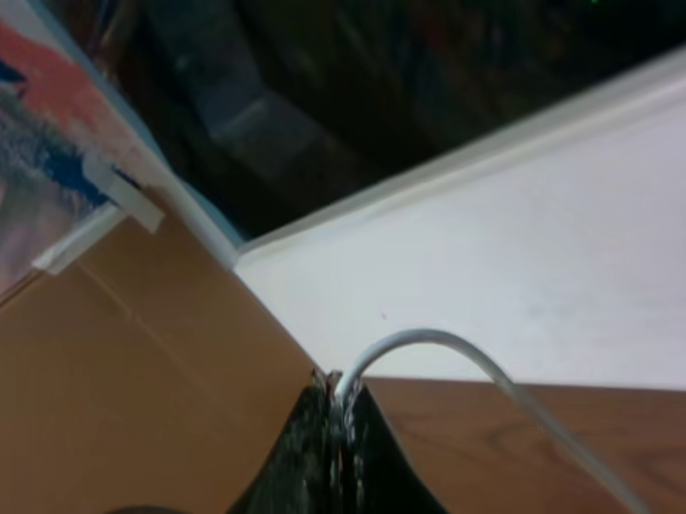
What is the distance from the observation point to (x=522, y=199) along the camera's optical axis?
0.53 m

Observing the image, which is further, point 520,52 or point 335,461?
point 520,52

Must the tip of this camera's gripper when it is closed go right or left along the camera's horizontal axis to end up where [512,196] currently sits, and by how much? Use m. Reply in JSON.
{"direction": "right", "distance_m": 0.195}

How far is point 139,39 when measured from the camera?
0.81 m

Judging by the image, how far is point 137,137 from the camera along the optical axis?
98.9cm

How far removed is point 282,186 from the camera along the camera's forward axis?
84.8 cm

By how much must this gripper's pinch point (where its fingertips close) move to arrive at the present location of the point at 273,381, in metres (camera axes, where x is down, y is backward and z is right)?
(0.255, -0.976, -0.157)

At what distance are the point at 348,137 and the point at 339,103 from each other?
5.3 cm

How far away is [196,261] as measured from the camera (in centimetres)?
101.3

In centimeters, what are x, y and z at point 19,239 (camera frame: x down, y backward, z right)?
(-3.3, -82.8, -59.8)

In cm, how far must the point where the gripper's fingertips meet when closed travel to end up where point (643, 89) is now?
44.7

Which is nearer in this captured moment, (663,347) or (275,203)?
(663,347)

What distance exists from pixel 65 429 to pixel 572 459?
0.82 m

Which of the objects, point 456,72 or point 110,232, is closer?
point 456,72

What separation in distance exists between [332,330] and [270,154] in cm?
39.2

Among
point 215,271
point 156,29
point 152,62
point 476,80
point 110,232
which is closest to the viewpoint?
point 476,80

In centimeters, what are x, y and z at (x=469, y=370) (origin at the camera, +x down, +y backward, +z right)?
(19.4, -79.8, 21.5)

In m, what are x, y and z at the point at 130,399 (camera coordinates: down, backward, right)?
(0.276, -0.882, -0.412)

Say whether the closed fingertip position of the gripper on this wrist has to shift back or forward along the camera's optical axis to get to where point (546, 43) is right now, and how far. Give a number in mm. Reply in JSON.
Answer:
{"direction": "forward", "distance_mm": 366}

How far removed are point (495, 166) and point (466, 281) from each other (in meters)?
0.20

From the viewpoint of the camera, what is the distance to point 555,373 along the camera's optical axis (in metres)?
0.68

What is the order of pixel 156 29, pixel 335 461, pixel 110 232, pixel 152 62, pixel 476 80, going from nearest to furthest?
pixel 335 461 → pixel 476 80 → pixel 156 29 → pixel 152 62 → pixel 110 232

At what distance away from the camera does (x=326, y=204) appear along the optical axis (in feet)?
2.65

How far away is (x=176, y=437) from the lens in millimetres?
921

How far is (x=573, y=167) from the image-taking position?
47.1cm

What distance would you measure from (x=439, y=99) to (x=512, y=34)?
11.0 cm

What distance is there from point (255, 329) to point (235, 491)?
34.6 centimetres
